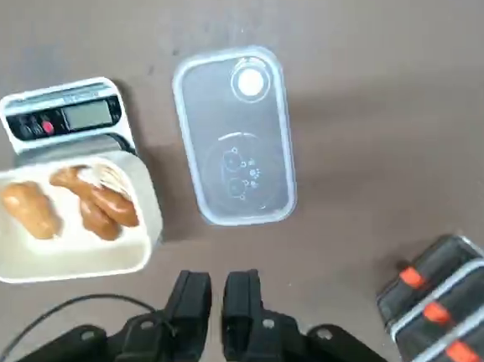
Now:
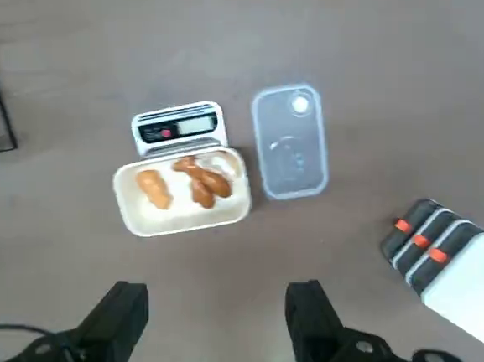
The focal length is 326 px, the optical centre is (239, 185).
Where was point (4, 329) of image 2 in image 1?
out of view
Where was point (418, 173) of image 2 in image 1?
[444, 195]
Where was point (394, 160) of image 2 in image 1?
[404, 174]
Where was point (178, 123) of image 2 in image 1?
[63, 112]
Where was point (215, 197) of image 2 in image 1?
[119, 224]
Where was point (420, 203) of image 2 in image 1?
[444, 241]
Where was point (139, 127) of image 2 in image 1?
[8, 118]
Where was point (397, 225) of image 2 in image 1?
[403, 275]
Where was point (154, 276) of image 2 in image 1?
[68, 313]
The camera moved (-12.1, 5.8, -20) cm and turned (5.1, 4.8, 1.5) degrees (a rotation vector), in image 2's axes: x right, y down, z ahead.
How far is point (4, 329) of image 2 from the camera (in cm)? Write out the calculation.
Match in image 1: out of view, so can't triangulate
Depth ≈ 68.8 cm
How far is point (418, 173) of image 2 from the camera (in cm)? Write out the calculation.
Match in image 1: (444, 195)
Lens distortion: small
Corrected for the turn = (444, 195) rotated by (-5.1, -4.8, -1.5) degrees = (409, 218)
Parallax in y = 218 - 173 = 45 px
Pixels from centre = 218 - 185 = 33 px
Depth = (focal length * move down - pixels from centre * move ahead) / parallax = (326 * 5.8 - 33 * (-20)) / 45 = (1890.8 - (-660)) / 45 = 2550.8 / 45 = 56.7 cm
